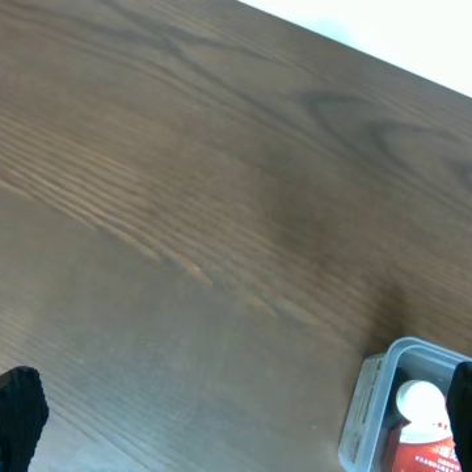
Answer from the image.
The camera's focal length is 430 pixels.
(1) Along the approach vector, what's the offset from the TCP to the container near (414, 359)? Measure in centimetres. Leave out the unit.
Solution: 19.9
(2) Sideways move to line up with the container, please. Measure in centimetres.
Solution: 14.7 right
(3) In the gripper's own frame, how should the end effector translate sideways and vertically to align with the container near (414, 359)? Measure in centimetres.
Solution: 14.7 right / 17.3 down
